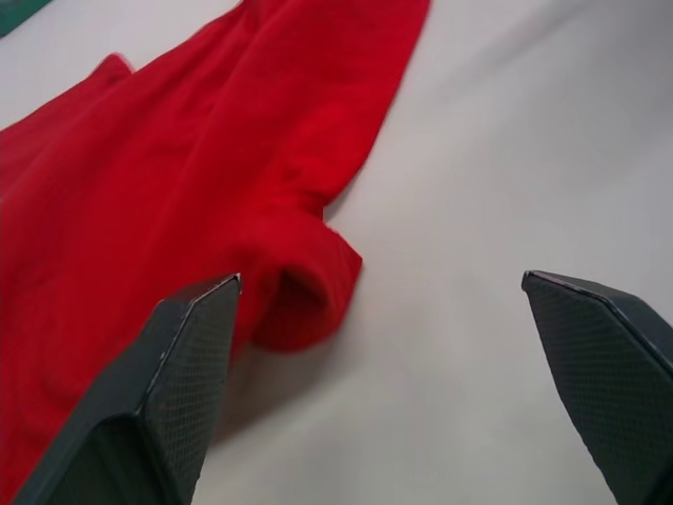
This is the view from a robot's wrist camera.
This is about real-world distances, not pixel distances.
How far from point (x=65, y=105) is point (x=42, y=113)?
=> approximately 1 inch
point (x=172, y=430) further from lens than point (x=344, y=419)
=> no
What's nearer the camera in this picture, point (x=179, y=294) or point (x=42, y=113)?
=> point (x=179, y=294)
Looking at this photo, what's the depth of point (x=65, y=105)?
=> approximately 12 inches
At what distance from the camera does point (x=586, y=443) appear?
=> approximately 3 inches
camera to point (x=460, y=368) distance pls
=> approximately 5 inches
